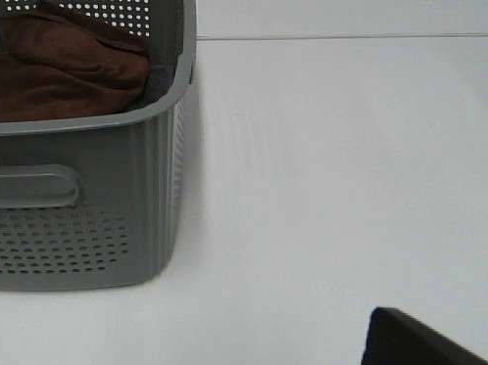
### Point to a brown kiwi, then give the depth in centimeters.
Not in frame

